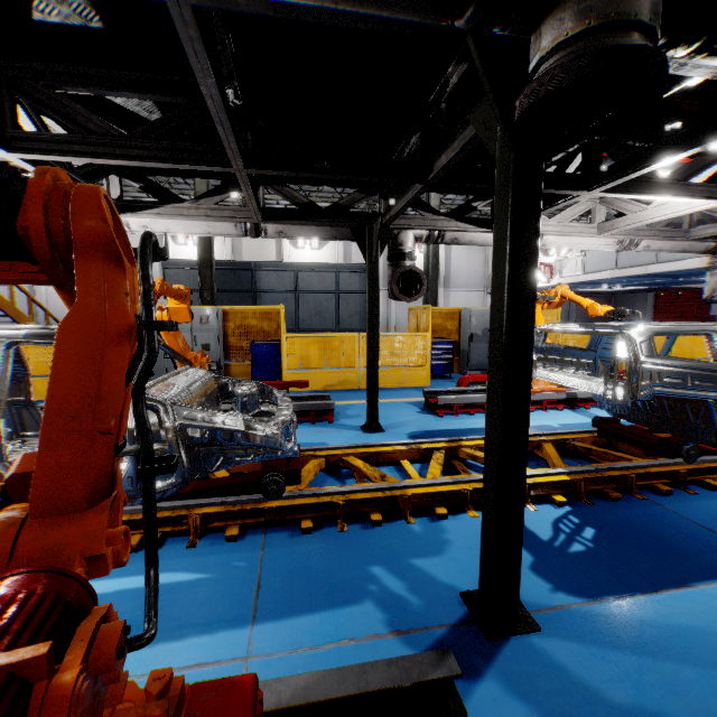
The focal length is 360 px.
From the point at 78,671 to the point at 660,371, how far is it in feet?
15.4

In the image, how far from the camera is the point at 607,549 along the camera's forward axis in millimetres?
3014

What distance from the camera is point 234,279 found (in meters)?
16.9

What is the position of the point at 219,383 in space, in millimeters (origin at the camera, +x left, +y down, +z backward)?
(1742, 315, -4477)

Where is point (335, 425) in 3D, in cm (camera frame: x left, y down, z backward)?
(41, 120, -646)

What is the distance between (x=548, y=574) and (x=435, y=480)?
124 centimetres

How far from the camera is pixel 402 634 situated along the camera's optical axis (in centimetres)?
221

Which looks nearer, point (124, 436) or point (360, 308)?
point (124, 436)

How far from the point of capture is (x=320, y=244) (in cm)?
2675

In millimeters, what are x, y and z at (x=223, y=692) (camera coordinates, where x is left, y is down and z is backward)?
(432, 1070, -1147)

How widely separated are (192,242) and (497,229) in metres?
27.3

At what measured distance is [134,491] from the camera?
287cm

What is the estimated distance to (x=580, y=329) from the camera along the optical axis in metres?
4.30

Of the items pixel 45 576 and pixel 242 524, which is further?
pixel 242 524

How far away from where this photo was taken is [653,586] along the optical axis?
8.54ft

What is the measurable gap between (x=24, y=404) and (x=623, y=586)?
6195 mm

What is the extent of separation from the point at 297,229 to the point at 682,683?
608cm

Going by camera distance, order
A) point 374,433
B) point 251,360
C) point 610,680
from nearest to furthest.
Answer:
1. point 610,680
2. point 374,433
3. point 251,360

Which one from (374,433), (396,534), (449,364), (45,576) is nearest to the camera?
(45,576)

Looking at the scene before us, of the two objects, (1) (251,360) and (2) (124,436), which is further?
(1) (251,360)

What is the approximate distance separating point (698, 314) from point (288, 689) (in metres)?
33.8

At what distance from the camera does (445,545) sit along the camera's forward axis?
3076mm

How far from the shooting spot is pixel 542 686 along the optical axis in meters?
1.90
